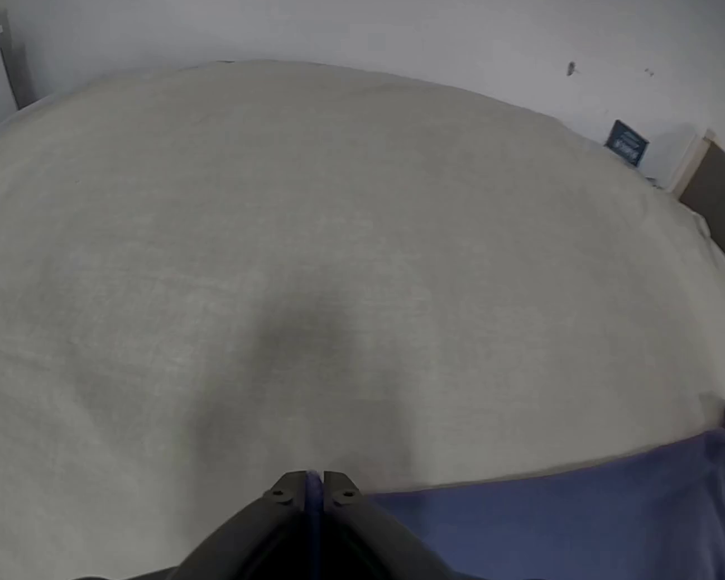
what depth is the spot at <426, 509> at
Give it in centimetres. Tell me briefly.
Along the camera's viewing axis, the spot at <426, 509> is 10.0 centimetres out.
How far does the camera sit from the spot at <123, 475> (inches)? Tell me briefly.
From the lens, the spot at <123, 475> is about 3.3 inches away.
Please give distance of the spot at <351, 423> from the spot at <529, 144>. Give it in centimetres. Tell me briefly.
Straight-line distance, the spot at <351, 423> to the spot at <529, 144>: 49.1 centimetres.
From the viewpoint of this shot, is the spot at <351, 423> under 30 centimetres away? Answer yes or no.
yes
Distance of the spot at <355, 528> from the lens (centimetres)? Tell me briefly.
In camera coordinates, the spot at <355, 528> has a depth of 6.5 centimetres.
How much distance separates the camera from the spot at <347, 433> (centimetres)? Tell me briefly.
The camera is separated from the spot at <347, 433> by 11.5 centimetres.
